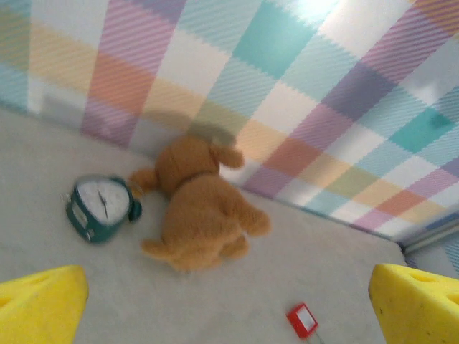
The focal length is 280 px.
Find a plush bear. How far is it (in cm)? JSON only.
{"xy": [209, 218], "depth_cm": 39.7}
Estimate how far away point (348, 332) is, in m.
0.544
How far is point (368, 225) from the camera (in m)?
0.784
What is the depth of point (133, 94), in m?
0.464
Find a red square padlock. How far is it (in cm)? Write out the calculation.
Position in the image: (305, 324)
Opposite edges: (293, 327), (312, 315)
Size in the image = sqrt((312 - 293)^2 + (327 - 315)^2) = 22 px
Physical size ≈ 4.0 cm
Distance from the camera = focal length * physical size / size in the image = 280 * 4.0 / 22 = 50.9 cm
